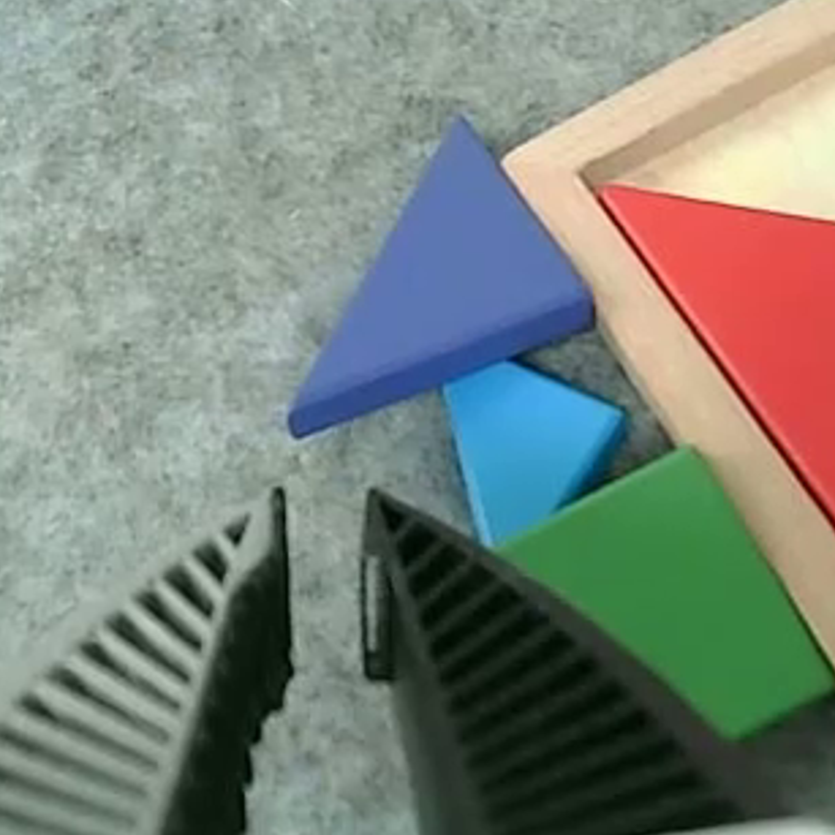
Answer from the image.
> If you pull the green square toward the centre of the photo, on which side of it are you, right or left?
left
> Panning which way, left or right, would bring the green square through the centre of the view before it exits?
right
